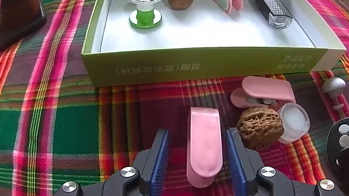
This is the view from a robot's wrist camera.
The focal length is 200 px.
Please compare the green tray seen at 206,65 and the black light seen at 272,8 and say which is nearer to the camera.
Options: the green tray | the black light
the green tray
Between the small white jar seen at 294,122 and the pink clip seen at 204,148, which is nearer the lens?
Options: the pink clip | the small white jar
the pink clip
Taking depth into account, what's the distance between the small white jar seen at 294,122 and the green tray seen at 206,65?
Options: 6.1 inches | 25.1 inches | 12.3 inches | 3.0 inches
3.0 inches
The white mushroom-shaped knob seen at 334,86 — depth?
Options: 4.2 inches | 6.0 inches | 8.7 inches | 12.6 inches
6.0 inches
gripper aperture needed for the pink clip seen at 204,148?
0.8 inches
